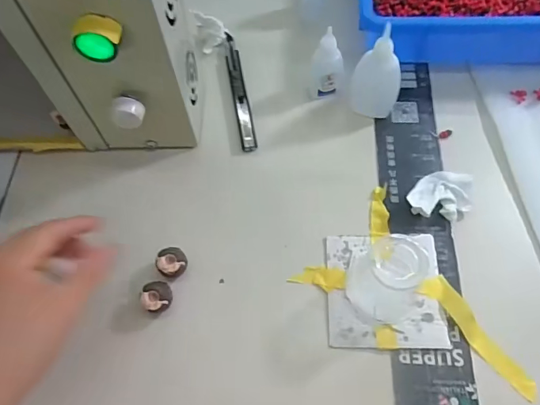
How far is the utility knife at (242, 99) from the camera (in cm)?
44.7
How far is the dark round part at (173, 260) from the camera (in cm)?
36.5
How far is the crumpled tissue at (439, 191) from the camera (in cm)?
38.6
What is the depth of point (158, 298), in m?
0.342
